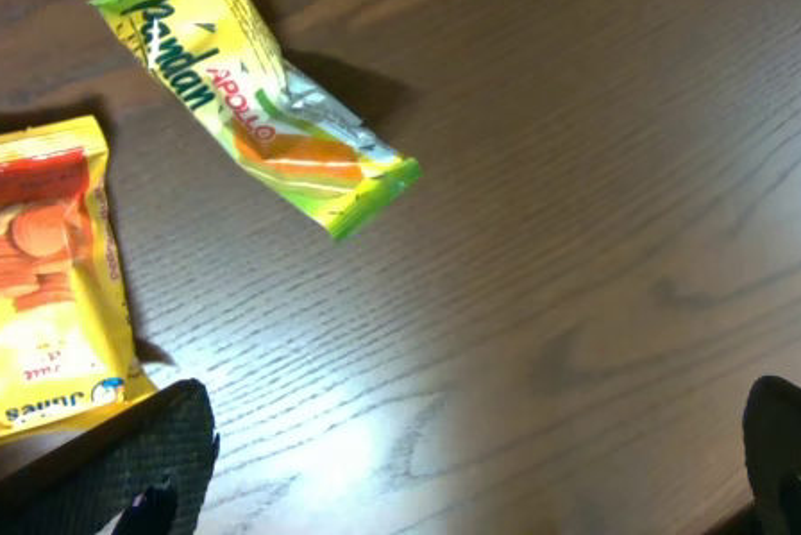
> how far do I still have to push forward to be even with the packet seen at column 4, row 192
About 0.109 m along the axis.
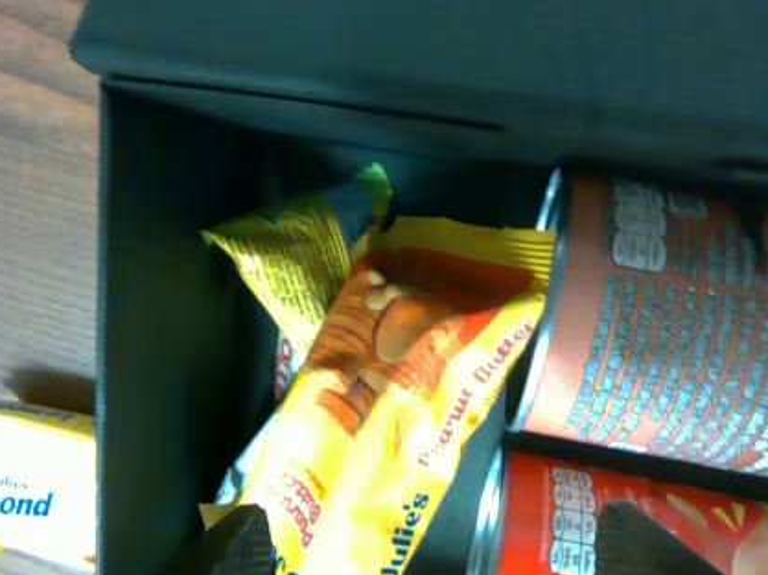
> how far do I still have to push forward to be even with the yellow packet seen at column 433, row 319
About 0.053 m along the axis.
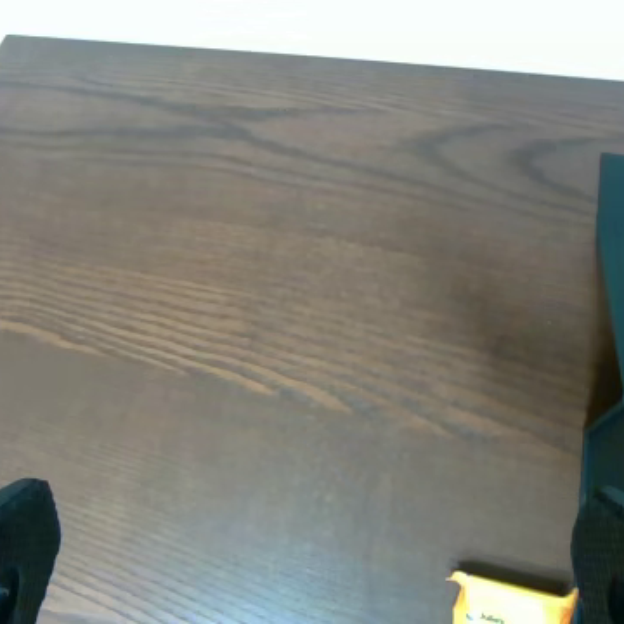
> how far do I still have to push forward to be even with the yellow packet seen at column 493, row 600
About 0.158 m along the axis.
